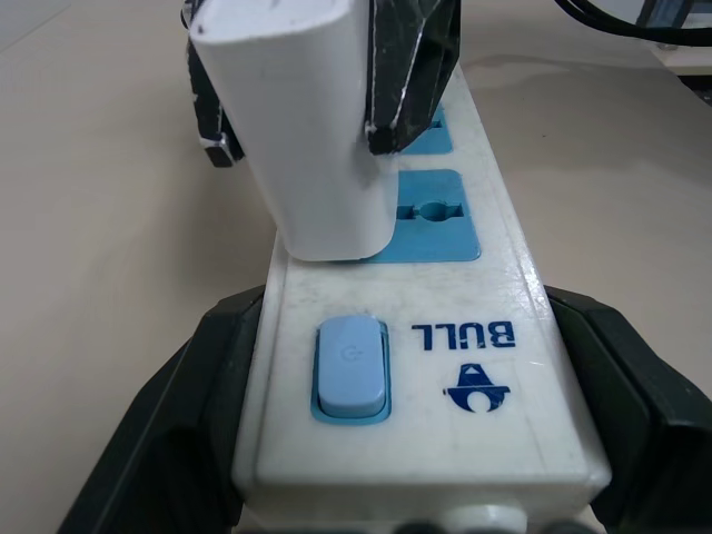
Edge to edge, the switch spans 1.1 centimetres.
From one end to the other, the switch is roughly 1.8 centimetres.
The switch appears at a camera distance of 7.2 centimetres.
From where the picture was taken, the white charger is about 6.4 centimetres away.
